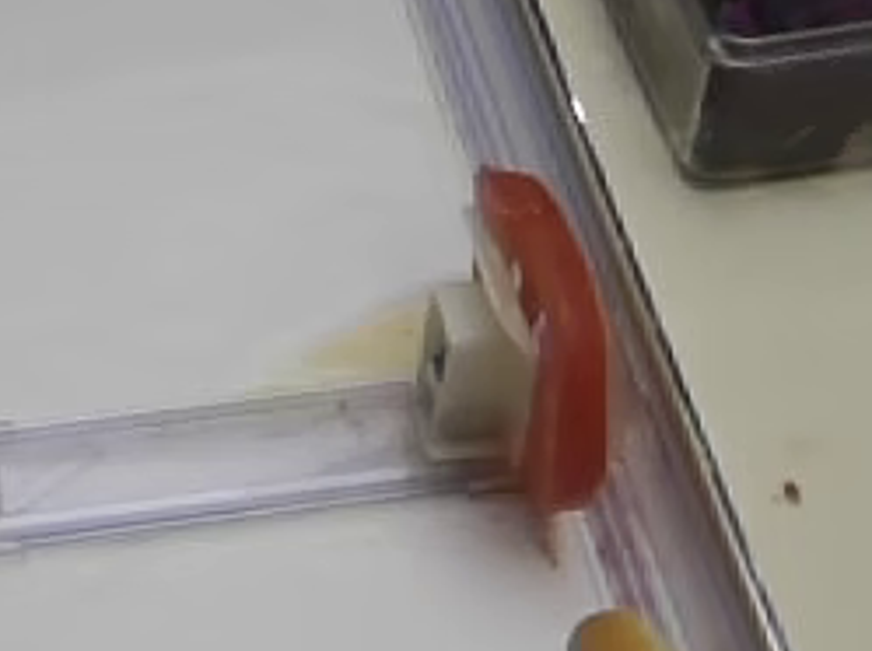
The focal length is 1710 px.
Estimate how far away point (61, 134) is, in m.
0.478
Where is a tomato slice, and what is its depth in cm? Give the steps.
Pixel: (565, 432)
Opposite edges: (529, 177), (579, 505)
Size in the image = sqrt((579 - 529)^2 + (505 - 177)^2) = 332 px
Actual size ≈ 7.5 cm
Depth = focal length * actual size / size in the image = 1710 * 7.5 / 332 = 38.6 cm
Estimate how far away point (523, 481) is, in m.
0.390
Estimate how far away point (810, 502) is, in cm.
40.0
